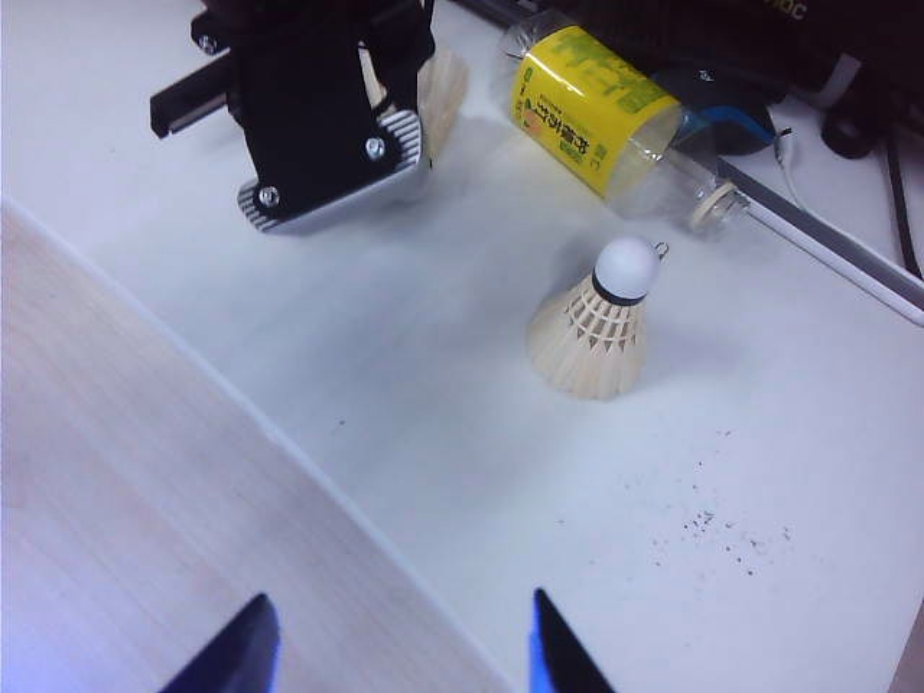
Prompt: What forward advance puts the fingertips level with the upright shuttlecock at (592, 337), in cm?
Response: 20.4

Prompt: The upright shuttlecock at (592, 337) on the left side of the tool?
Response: no

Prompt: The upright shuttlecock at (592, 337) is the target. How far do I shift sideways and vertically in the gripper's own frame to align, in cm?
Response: 6.2 to the right, 7.7 down

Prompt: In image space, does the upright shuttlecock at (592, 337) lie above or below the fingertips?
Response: above

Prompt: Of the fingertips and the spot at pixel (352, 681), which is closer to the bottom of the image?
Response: the spot at pixel (352, 681)

